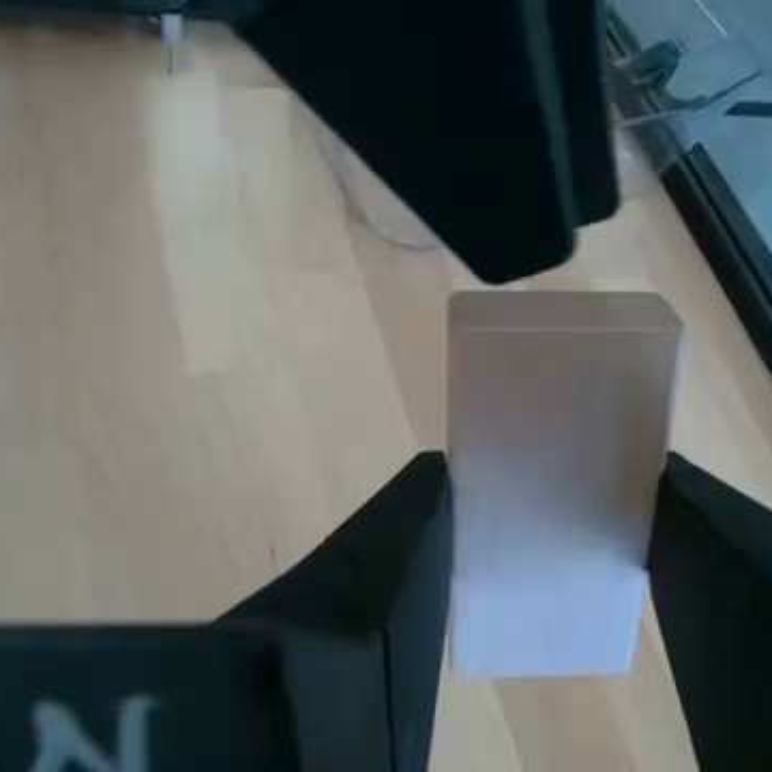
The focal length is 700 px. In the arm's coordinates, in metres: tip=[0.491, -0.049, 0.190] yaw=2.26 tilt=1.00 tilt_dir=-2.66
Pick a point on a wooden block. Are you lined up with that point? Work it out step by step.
Wooden block: at (558, 477)
Where the gripper would land if lowered straight down: (535, 503)
Offset right in the image ≈ -0.003 m
Offset up in the image ≈ -0.002 m
Image right, in the arm's axes = (cos(yaw), sin(yaw)) = (cos(2.26), sin(2.26)) = (-0.636, 0.772)
Image up, in the arm's axes = (-sin(yaw), cos(yaw)) = (-0.772, -0.636)
Move = offset right × image right + offset up × image up = -0.003 × (-0.636, 0.772) + (-0.002) × (-0.772, -0.636) = (0.003, -0.001) m
Target = tip + move = (0.491, -0.049) + (0.003, -0.001) = (0.494, -0.050) m
Length of the move = √(0.003² + (-0.001)²) = 0.003 m
Lined up (within 0.02 m)? 0.003 < 0.02, so yes
